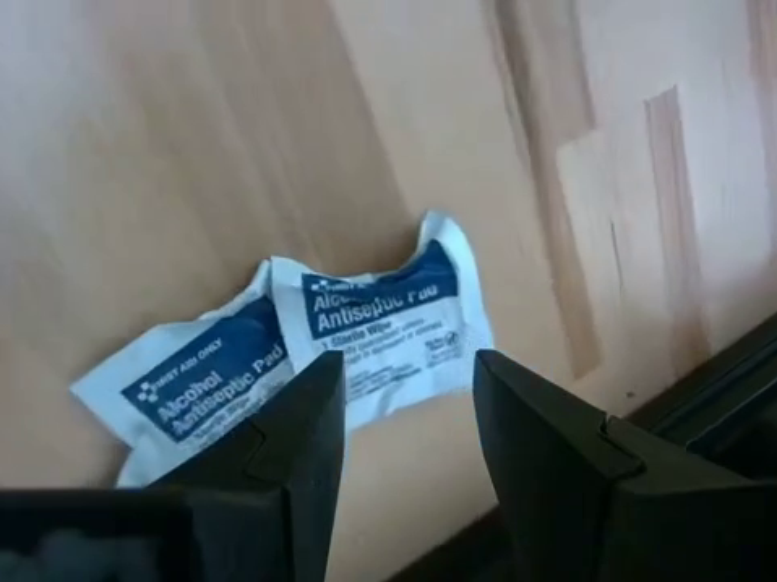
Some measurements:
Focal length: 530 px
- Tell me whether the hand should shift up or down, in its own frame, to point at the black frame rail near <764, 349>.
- down
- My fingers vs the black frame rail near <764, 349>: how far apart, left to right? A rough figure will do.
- 12 cm to the right
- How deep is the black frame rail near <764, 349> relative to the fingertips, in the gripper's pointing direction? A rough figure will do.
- 7 cm
